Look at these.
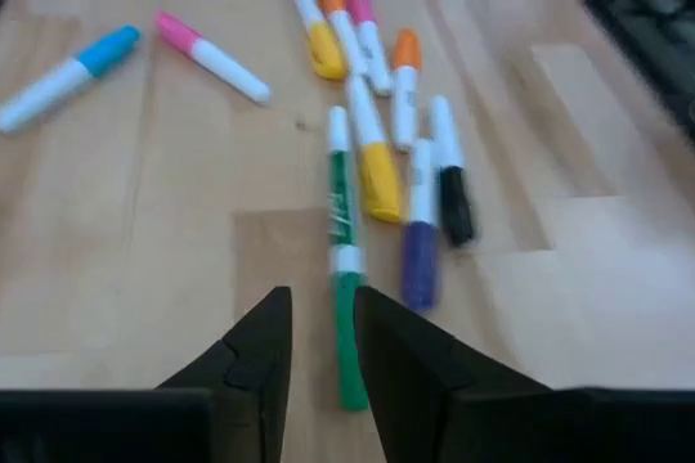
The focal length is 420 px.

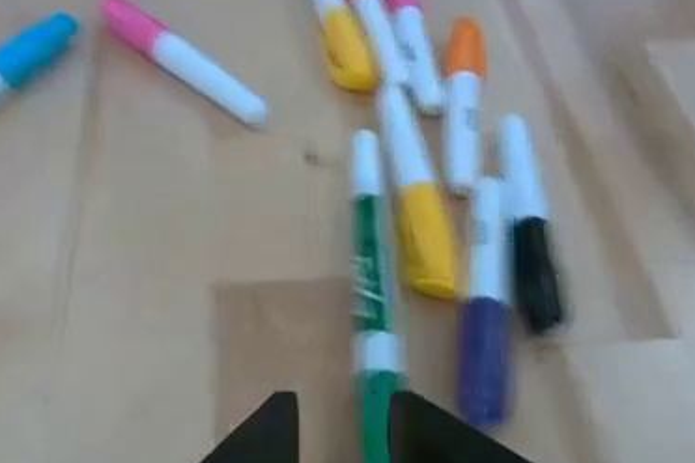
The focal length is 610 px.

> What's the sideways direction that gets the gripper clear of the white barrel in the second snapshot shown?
Right.
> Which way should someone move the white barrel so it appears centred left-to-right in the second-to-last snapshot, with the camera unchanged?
Right.
